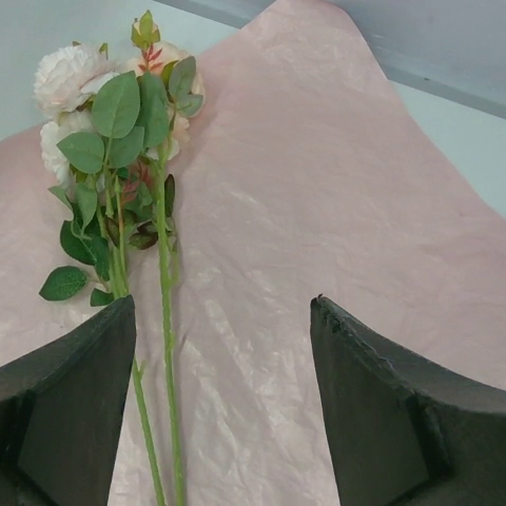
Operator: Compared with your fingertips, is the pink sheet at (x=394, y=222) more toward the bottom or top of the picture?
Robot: top
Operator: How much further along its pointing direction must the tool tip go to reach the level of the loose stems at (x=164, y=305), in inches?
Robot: 4.5 inches
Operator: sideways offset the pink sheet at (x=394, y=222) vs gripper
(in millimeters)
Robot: 150 millimeters right
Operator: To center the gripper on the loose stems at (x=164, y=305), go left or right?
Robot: left
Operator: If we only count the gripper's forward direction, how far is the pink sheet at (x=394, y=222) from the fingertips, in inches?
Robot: 7.6 inches
